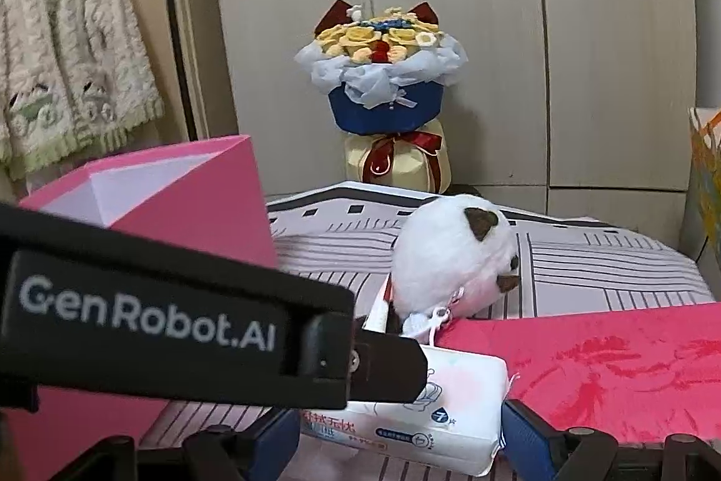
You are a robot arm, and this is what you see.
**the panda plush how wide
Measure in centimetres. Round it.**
8 cm.

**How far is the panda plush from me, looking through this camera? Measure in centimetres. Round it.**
25 cm.

